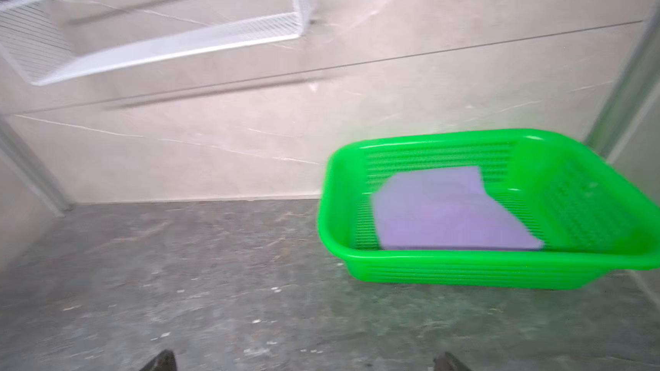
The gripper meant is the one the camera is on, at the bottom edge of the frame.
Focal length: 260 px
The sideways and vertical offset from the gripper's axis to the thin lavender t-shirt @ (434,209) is 206 mm right and 91 mm down.
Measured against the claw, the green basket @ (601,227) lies right.
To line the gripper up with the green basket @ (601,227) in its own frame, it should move 366 mm right and 69 mm down.
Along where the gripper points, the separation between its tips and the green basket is 214 mm.
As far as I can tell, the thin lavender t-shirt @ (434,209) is 413 mm from the camera.
